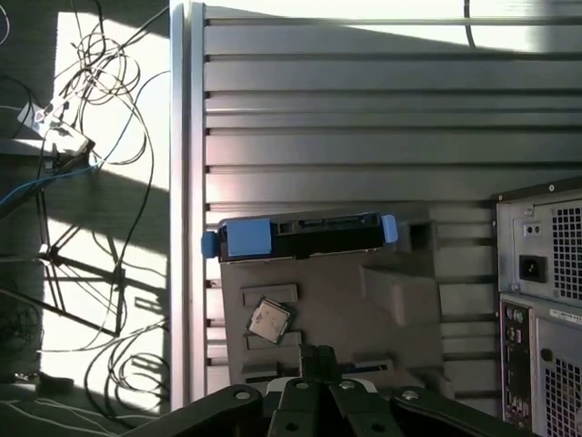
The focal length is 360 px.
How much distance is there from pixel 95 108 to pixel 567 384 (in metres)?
1.39

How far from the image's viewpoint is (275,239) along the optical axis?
0.22m

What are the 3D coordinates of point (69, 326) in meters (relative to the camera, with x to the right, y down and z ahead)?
(-0.742, 0.345, 1.191)

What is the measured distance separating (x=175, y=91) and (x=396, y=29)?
0.25 meters

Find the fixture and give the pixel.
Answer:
(392, 299)

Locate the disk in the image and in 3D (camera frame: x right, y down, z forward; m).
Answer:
[318,239], at (0.017, 0.010, 0.219)

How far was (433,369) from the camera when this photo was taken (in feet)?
1.20

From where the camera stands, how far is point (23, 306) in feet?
3.89

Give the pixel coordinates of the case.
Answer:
[546, 318]

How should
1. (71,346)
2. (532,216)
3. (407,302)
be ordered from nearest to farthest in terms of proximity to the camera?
(407,302), (532,216), (71,346)

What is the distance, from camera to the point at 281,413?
3.71 inches

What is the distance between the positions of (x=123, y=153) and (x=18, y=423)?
957mm

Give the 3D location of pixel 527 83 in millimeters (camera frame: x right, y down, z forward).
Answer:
(257, -152, 386)

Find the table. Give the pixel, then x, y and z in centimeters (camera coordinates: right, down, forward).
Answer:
[364, 118], at (7.8, -11.1, 38.1)

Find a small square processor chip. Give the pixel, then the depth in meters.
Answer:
[270, 320], 0.351 meters

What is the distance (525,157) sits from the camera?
0.38 metres

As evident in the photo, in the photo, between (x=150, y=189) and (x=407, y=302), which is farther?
(x=150, y=189)

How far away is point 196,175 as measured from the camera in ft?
1.23

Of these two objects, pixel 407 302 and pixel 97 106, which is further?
pixel 97 106

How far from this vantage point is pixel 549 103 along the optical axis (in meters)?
0.39

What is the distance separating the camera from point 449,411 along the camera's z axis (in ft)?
0.32

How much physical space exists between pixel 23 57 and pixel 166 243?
2.618 feet
